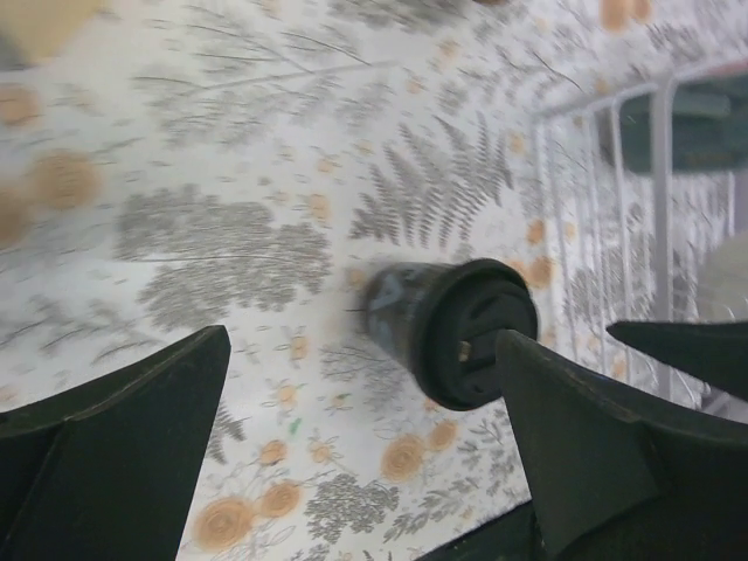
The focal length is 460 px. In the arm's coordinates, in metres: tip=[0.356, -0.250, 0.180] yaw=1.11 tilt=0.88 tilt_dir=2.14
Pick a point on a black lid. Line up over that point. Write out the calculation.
Black lid: at (486, 300)
Spot straight below the gripper: (227, 280)
Error right in the picture: about 0.107 m
Error up in the picture: about -0.005 m
Picture right, in the arm's axes = (cos(yaw), sin(yaw)) = (cos(1.11), sin(1.11)) = (0.445, 0.896)
Picture up, in the arm's axes = (-sin(yaw), cos(yaw)) = (-0.896, 0.445)
Move = error right * picture right + error up * picture up = 0.107 * (0.445, 0.896) + (-0.005) * (-0.896, 0.445) = (0.052, 0.094) m
Target = tip + move = (0.356, -0.250) + (0.052, 0.094) = (0.408, -0.156) m
Length of the move = sqrt(0.052^2 + 0.094^2) = 0.107 m
Already lined up (within 0.02 m)? 0.107 >= 0.02, so no
